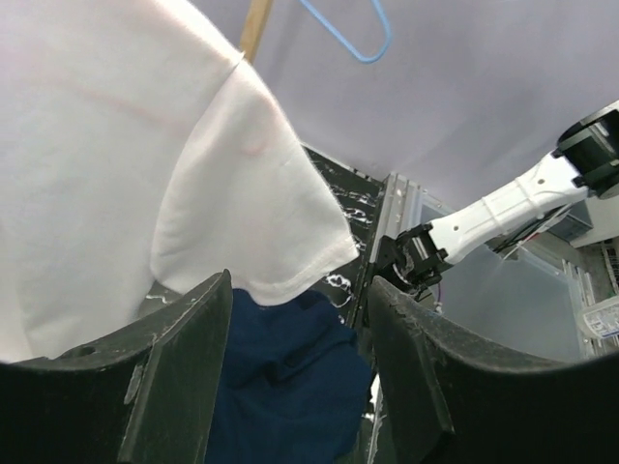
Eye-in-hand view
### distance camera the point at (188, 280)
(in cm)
27.6 cm

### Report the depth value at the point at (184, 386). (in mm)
92 mm

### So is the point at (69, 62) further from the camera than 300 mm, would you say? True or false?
False

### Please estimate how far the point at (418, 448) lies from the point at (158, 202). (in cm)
19.2 cm

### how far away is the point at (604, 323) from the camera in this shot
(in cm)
77.6 cm

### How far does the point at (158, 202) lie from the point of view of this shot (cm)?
22.5 cm

